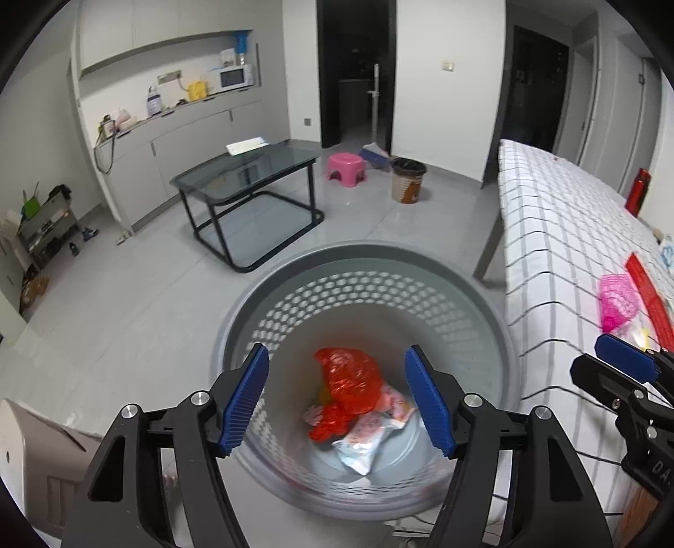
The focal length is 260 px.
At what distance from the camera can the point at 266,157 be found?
131.8 cm

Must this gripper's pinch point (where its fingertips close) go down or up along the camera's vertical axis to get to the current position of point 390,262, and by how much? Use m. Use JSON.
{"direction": "up", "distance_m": 0.057}

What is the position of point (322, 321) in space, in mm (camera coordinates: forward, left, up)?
(332, 20, -50)

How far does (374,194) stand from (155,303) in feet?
5.329

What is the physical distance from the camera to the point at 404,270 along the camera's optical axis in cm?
28.6

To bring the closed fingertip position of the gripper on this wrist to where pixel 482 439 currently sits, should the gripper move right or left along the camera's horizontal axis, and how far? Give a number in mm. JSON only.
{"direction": "right", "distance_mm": 41}

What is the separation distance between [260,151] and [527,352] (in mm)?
1634

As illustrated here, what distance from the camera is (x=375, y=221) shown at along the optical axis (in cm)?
158.8

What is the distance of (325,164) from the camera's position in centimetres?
226.6

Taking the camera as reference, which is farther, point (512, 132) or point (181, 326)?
point (512, 132)

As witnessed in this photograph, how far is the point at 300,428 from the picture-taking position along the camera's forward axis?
13.81 inches

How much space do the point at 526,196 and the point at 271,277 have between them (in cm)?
45.1

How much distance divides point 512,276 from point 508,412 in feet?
0.889

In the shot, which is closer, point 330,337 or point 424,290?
point 424,290

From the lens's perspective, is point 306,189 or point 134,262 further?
point 306,189

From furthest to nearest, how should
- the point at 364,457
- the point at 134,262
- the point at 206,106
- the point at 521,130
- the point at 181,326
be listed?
the point at 521,130 → the point at 206,106 → the point at 134,262 → the point at 181,326 → the point at 364,457

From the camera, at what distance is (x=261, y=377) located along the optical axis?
104 millimetres

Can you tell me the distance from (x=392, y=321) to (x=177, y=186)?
1421mm

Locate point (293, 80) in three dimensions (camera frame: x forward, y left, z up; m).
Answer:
(2.167, 0.483, 2.203)

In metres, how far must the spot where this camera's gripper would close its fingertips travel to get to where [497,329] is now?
0.162

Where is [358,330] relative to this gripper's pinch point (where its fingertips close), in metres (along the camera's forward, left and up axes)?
(0.220, -0.028, -0.031)

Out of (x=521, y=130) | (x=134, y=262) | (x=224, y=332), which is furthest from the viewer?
(x=521, y=130)

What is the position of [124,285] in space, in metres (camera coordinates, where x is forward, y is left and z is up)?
(1.241, 1.365, -0.018)

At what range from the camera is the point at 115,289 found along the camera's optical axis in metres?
1.213

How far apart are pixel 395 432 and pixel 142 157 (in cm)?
226.5

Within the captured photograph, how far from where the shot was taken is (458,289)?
0.811 feet

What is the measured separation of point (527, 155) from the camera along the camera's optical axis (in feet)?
1.840
